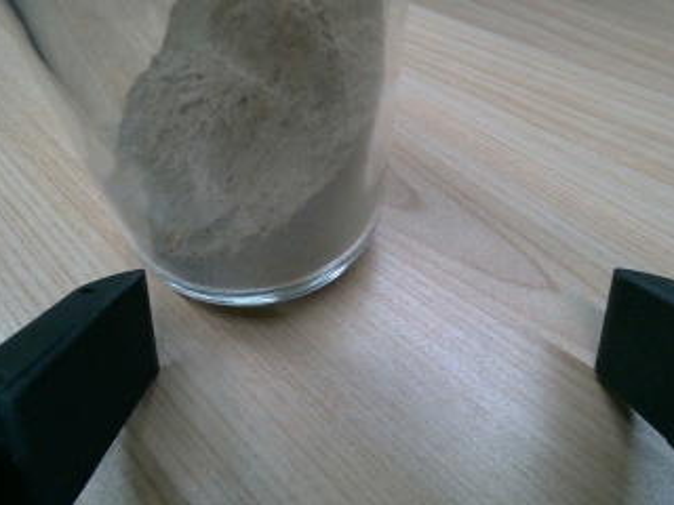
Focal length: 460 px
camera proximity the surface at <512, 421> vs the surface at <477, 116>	The surface at <512, 421>.
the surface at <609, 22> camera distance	25.2 cm.
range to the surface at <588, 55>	23.1 cm.
